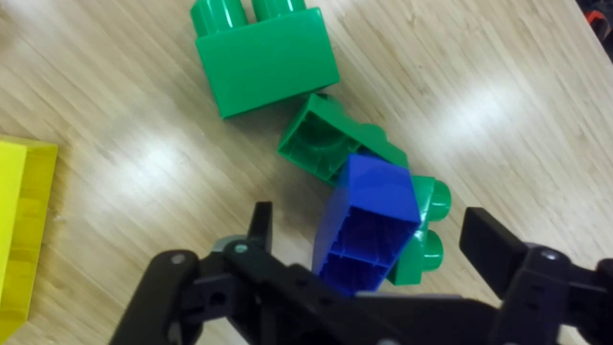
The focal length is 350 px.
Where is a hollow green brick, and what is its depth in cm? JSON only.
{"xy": [420, 259], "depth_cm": 19.8}
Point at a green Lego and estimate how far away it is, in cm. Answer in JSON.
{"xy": [269, 63], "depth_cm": 17.1}
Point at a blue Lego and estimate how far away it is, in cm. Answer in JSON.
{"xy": [371, 221], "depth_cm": 17.5}
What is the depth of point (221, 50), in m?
0.165
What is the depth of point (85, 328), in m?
0.195
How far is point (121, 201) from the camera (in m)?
0.190
